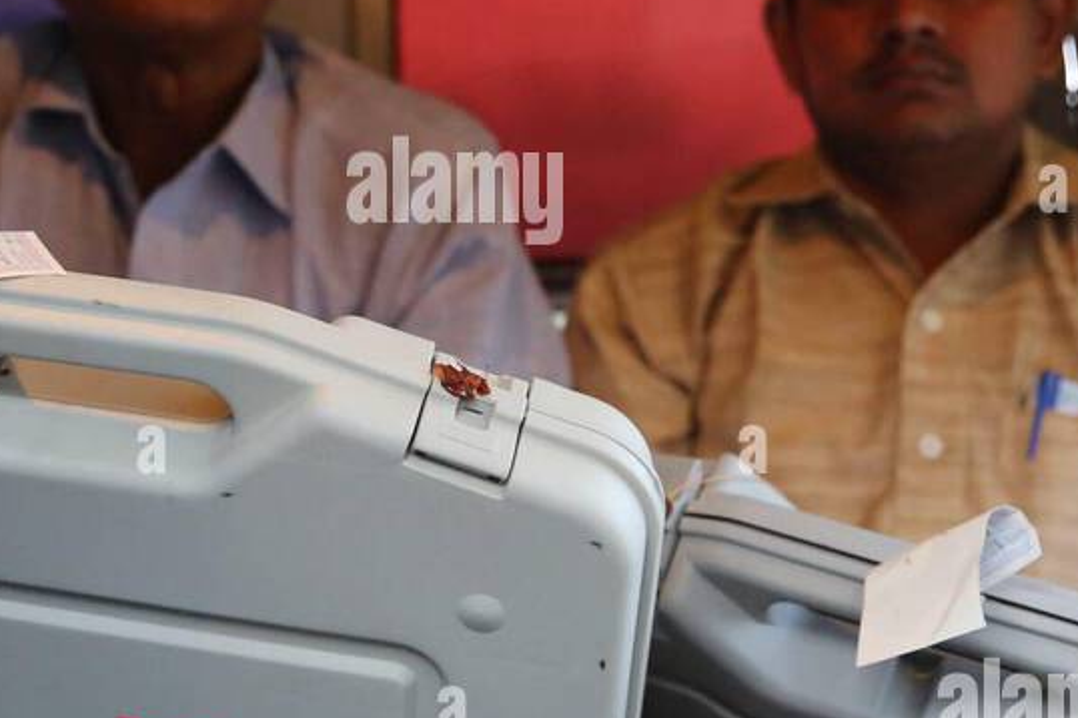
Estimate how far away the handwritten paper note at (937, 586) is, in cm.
162.5
